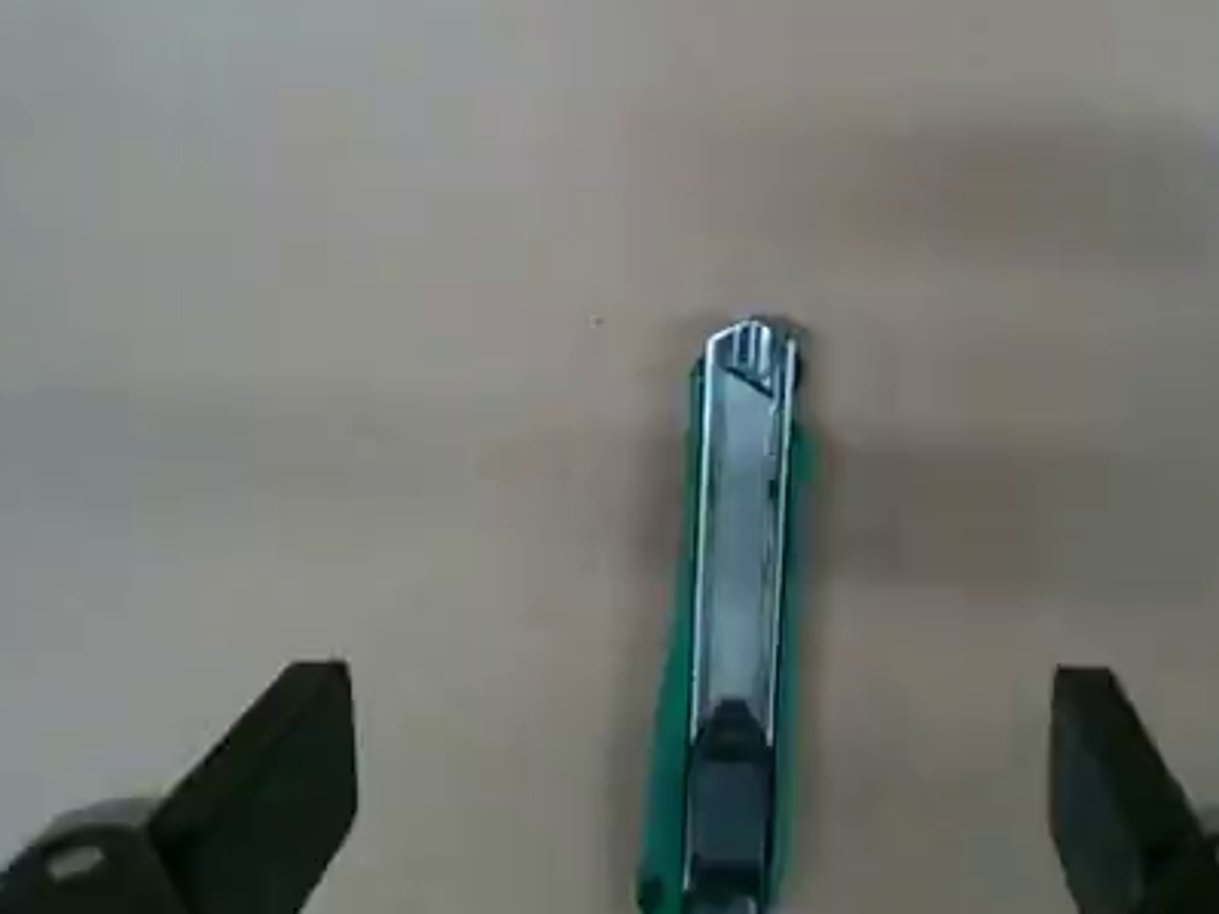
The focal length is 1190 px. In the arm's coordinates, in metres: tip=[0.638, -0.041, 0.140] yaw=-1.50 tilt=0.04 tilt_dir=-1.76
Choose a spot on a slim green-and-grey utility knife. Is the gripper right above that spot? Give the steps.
Slim green-and-grey utility knife: pixel (722, 750)
Spot straight below the gripper: (727, 440)
Error right in the image ≈ -0.001 m
Error up in the image ≈ -0.076 m
Image right, in the arm's axes = (cos(yaw), sin(yaw)) = (cos(-1.50), sin(-1.50)) = (0.071, -0.997)
Image up, in the arm's axes = (-sin(yaw), cos(yaw)) = (0.997, 0.071)
Move = error right · image right + error up · image up = -0.001 · (0.071, -0.997) + (-0.076) · (0.997, 0.071) = (-0.076, -0.004) m
New position = tip + move = (0.638, -0.041) + (-0.076, -0.004) = (0.562, -0.045) m
Length of the move = √((-0.076)² + (-0.004)²) = 0.076 m
Lined up (within 0.02 m)? 0.076 ≥ 0.02, so no
